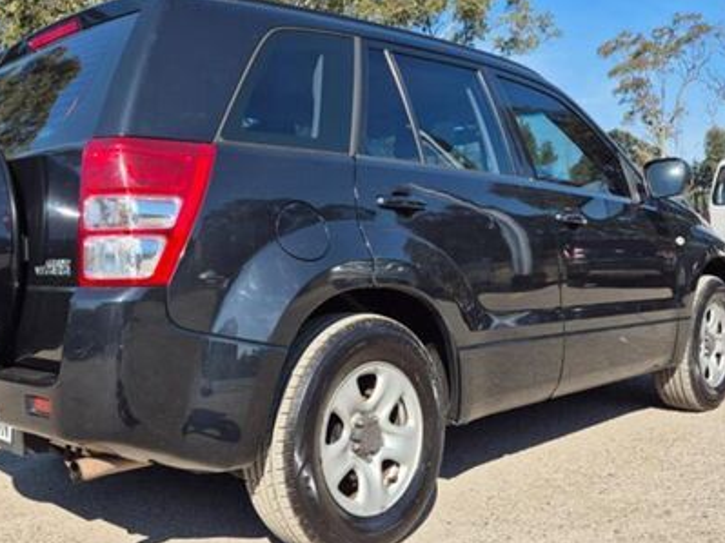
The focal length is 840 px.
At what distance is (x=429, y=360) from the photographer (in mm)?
3048

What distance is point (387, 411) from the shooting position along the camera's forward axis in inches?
115

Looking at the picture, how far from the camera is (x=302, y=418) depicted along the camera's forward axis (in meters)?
2.59

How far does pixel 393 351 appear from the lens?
2.91 meters

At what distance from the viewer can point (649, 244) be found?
4.47 meters

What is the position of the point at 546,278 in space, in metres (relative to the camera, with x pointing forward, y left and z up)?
(3.64, -0.77, -0.03)

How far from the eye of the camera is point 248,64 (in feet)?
8.85

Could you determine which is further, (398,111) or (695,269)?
(695,269)

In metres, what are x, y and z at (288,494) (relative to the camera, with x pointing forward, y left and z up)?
(2.59, 0.23, -0.69)

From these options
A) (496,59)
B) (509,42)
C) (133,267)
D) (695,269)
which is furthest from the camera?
(509,42)

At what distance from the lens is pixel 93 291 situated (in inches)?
91.2

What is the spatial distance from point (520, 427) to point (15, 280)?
10.1ft

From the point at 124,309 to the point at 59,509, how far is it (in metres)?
1.50

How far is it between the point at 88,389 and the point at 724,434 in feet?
11.7

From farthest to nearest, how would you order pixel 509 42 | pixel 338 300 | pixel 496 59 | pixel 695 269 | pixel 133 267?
1. pixel 509 42
2. pixel 695 269
3. pixel 496 59
4. pixel 338 300
5. pixel 133 267

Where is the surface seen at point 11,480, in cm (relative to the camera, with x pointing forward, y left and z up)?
(373, 159, -95)

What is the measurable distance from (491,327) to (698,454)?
1.59 m

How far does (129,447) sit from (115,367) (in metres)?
0.25

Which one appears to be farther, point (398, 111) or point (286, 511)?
point (398, 111)

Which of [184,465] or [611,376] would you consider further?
[611,376]

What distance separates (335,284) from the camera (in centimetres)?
268

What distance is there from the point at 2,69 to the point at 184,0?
1196mm

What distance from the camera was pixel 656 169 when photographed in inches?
185
